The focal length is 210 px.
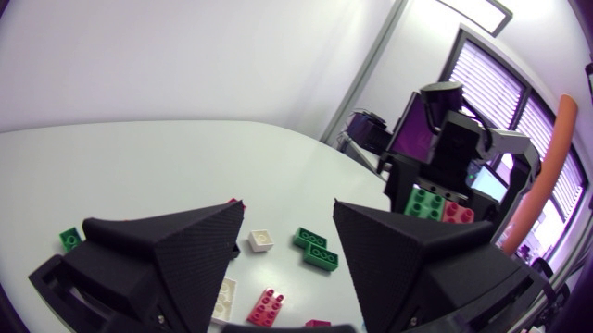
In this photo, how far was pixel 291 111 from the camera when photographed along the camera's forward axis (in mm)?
1071

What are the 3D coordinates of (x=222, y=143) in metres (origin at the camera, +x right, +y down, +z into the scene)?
(-0.183, -0.020, 0.583)

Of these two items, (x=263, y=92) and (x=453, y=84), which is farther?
(x=263, y=92)

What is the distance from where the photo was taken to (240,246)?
0.311 metres

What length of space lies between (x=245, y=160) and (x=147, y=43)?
40.8 centimetres

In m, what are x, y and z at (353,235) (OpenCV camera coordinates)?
(0.031, 0.040, 0.090)

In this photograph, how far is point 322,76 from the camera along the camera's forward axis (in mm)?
1102

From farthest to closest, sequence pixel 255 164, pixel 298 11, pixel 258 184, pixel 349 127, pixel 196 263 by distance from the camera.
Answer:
pixel 349 127, pixel 298 11, pixel 255 164, pixel 258 184, pixel 196 263

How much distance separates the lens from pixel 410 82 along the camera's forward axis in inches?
72.91

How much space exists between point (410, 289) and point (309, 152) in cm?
80.3

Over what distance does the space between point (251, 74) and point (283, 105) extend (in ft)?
0.959

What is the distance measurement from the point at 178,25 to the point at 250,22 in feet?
0.809

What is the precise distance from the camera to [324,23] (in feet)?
2.758

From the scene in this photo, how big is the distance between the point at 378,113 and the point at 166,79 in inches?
81.16

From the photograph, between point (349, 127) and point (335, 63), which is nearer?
point (335, 63)

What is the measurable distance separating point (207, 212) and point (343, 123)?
102.8 centimetres

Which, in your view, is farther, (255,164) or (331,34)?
(331,34)

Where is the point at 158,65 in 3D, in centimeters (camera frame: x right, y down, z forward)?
(-33.2, -22.3, 44.1)

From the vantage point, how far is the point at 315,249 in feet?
1.170

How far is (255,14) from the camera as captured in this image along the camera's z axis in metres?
0.570

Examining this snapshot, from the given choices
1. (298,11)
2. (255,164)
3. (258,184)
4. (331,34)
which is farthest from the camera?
(331,34)

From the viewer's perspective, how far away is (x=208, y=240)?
0.268 feet

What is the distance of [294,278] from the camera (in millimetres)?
296
